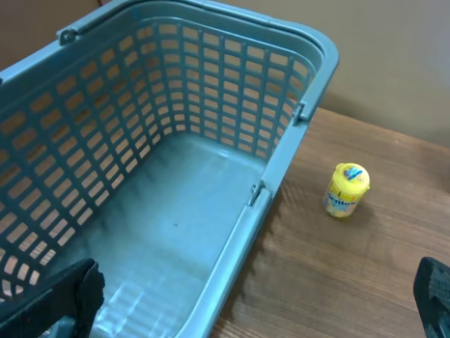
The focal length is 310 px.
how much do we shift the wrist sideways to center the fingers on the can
Right: 13.9 cm
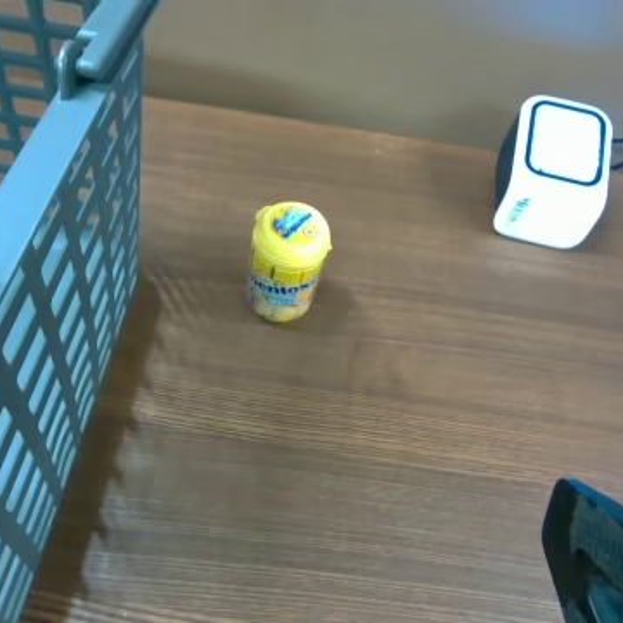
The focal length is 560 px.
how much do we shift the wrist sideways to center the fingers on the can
Right: 1.7 cm
